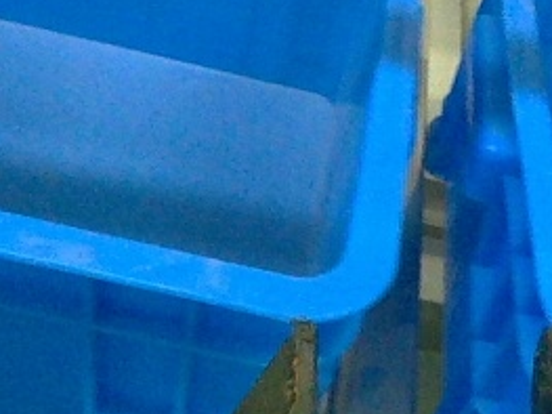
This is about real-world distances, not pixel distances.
What's the straight distance from the point at (183, 5) over to the point at (171, 185)?
12.1 cm

Estimate the distance between the camera and the point at (286, 387).
8.8 cm

Compute the depth of the point at (171, 185) in camera coordinates.
48.7 cm

camera to the point at (378, 125) distance pls
29.8 cm

Estimate the distance between the camera and the point at (183, 5).
52.9 cm

